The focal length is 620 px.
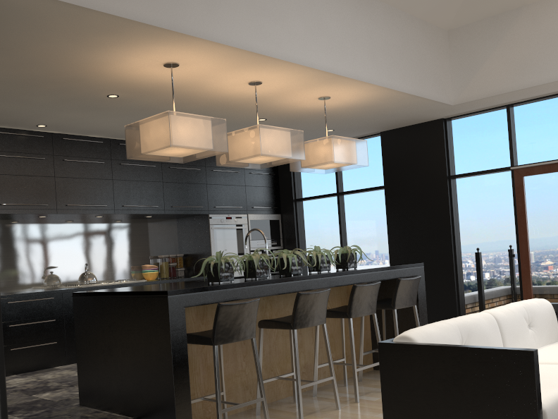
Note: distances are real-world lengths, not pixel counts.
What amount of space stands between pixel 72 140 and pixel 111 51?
2.77 metres

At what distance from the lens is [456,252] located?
24.4 feet

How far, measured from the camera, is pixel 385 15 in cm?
603

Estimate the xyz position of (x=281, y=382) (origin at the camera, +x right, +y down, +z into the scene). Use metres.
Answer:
(0.02, 1.50, 5.30)

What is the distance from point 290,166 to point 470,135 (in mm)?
2554

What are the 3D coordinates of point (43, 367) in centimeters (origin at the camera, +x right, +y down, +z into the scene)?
(-246, 165, 636)

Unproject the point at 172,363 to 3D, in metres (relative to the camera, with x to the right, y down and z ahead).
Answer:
(-0.66, 0.95, 3.79)

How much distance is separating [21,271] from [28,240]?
37 cm

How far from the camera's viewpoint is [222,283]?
4.41 metres

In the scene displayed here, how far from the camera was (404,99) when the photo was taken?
253 inches

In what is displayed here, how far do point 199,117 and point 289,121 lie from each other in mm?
2651

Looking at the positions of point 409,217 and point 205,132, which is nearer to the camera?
point 205,132

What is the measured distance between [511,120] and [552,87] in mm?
689

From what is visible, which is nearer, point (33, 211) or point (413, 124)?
point (33, 211)

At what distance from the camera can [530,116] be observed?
22.8 feet

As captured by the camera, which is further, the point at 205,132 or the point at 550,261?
the point at 550,261

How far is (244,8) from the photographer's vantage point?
4.61 metres

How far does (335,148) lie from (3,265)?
12.9ft

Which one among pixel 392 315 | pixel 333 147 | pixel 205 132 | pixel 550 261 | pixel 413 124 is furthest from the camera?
pixel 413 124

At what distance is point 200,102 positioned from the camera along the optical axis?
5.97 m

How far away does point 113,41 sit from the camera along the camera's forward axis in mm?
4209

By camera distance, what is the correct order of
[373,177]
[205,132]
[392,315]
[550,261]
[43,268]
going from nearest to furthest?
[205,132] < [392,315] < [550,261] < [43,268] < [373,177]

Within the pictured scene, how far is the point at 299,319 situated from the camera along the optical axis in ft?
15.1
